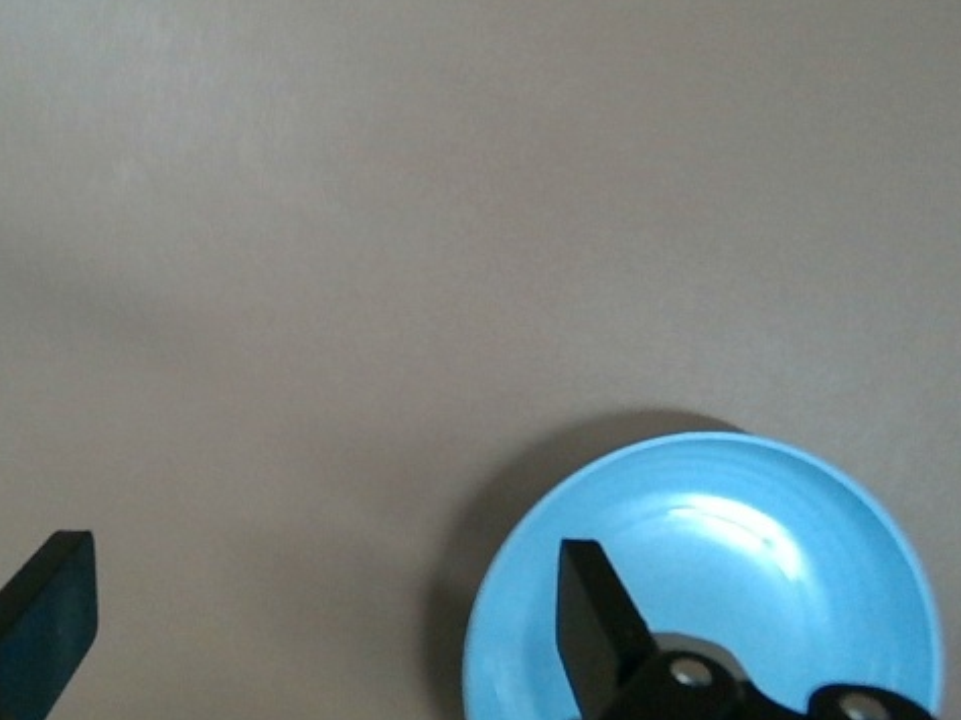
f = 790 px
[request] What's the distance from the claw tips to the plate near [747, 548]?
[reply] 0.251 m
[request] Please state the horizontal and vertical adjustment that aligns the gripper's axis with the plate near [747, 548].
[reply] 0.171 m right and 0.070 m down
